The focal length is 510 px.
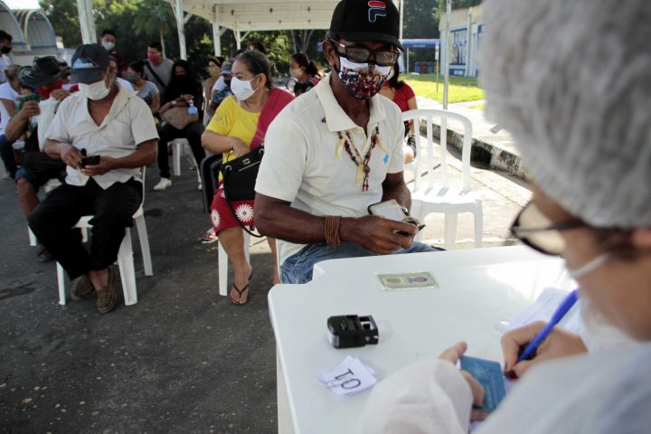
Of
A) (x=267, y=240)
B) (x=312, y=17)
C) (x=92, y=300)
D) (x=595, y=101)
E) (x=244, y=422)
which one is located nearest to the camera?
(x=595, y=101)

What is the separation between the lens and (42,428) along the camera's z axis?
2.12m

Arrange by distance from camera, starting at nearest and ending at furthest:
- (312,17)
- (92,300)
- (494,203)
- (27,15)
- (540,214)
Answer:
(540,214), (92,300), (494,203), (312,17), (27,15)

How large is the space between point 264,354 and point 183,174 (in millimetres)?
4471

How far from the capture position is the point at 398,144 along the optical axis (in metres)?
2.26

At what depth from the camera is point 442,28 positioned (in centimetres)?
909

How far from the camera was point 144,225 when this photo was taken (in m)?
3.56

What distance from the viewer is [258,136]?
10.5 feet

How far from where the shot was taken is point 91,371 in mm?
2480

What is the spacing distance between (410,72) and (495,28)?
38.5 metres

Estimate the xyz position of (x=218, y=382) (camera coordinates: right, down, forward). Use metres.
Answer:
(-0.50, 0.77, 2.38)

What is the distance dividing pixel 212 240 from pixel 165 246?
0.37 metres

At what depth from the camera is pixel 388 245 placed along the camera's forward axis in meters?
1.76

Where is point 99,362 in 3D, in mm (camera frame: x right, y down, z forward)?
(-1135, 727, 2555)

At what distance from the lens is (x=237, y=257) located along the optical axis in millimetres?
3207

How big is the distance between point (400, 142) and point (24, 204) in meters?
3.03

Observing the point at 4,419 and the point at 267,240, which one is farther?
the point at 267,240

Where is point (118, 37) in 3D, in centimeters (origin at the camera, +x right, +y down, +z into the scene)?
(-1517, -1318, 3744)

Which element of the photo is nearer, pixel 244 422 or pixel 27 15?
pixel 244 422

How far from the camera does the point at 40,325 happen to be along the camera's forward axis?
293 centimetres

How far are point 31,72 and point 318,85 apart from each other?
3.29 metres

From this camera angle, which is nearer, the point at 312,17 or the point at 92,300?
the point at 92,300

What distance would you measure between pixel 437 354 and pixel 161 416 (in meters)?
1.50
